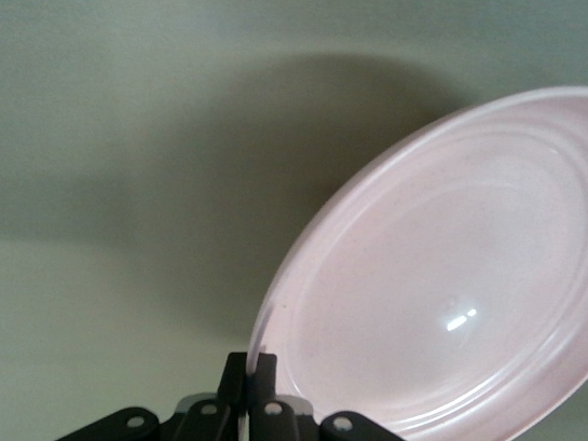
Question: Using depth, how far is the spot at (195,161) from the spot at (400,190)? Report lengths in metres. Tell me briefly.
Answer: The spot at (195,161) and the spot at (400,190) are 0.116 metres apart.

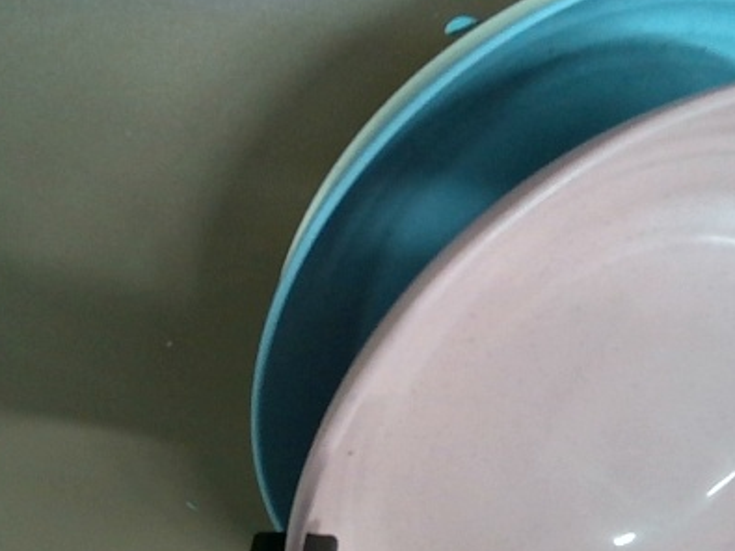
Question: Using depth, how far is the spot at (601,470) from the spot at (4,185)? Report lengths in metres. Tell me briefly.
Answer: The spot at (601,470) and the spot at (4,185) are 0.165 metres apart.

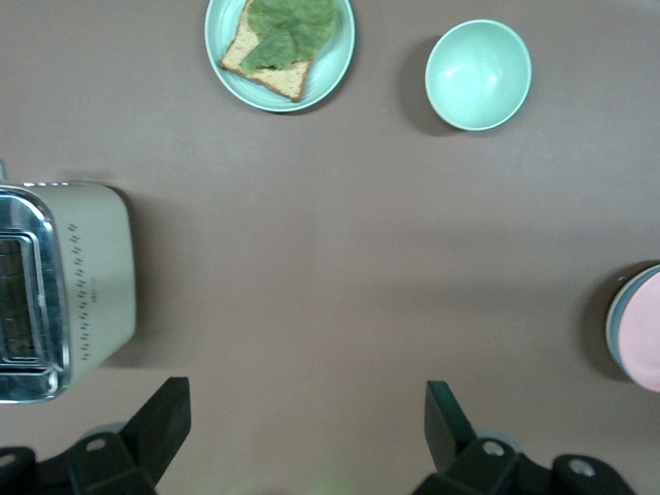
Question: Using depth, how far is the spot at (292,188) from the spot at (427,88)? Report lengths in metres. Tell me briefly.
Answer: The spot at (292,188) and the spot at (427,88) are 0.230 metres apart.

